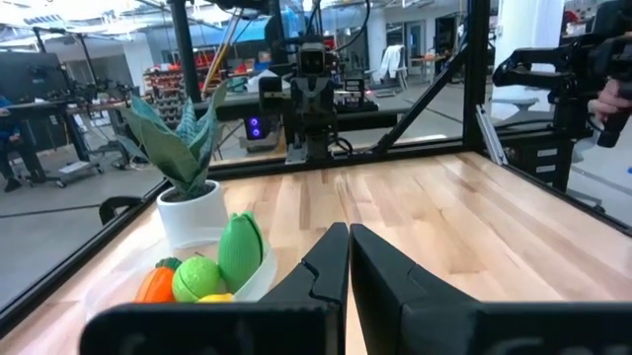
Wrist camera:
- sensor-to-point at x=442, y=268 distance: 14 in
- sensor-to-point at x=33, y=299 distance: 15 in
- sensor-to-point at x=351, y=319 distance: 12 in
